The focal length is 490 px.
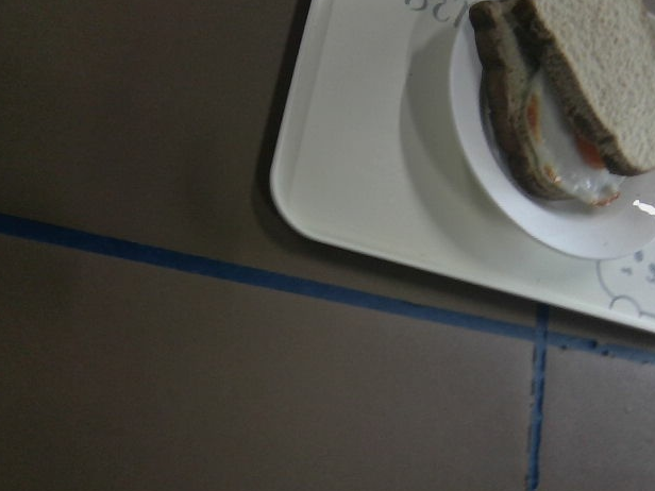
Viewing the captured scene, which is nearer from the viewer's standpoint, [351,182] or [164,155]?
[164,155]

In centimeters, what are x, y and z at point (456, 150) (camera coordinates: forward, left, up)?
(31.2, -8.2, 6.0)

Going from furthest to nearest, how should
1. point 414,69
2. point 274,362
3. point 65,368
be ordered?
point 414,69
point 274,362
point 65,368

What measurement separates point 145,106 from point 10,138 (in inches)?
2.79

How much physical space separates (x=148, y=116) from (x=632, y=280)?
334 millimetres

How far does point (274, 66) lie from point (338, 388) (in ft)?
0.646

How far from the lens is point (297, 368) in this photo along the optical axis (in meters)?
0.294

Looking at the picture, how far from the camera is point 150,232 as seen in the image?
0.274 meters

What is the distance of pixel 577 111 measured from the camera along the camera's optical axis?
299 millimetres

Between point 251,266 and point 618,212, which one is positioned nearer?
point 251,266

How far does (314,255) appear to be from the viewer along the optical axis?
0.961ft

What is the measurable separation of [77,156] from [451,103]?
21.9 centimetres

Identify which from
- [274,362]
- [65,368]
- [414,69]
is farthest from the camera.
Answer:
[414,69]

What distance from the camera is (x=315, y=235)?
0.950ft

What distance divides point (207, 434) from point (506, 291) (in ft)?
0.665

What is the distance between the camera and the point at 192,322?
277mm

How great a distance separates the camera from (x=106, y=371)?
0.266 meters

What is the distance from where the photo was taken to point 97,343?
263mm

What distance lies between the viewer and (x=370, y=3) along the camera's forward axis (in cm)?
31.2

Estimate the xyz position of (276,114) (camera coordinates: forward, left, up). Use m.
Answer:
(0.293, 0.030, 0.078)

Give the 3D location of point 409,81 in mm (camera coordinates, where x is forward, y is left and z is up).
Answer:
(313, -52, 104)

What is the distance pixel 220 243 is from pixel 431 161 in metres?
0.140
